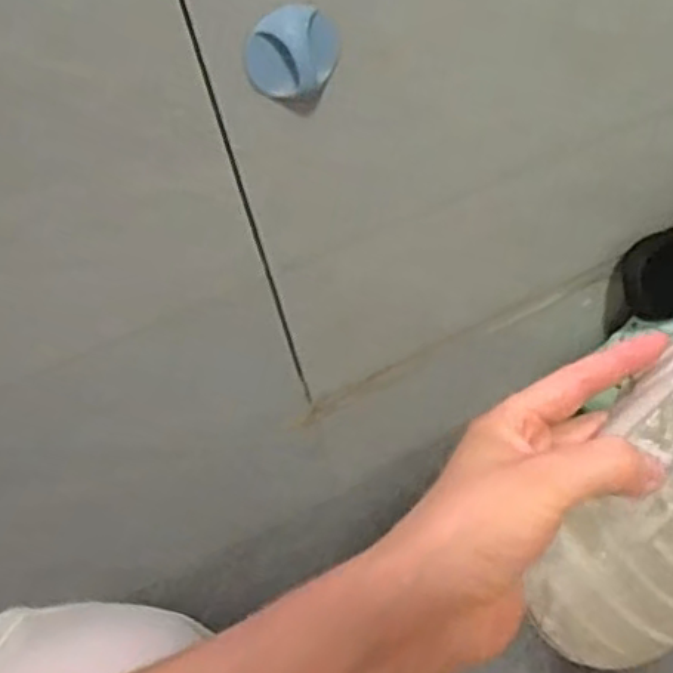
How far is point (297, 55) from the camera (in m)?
0.508
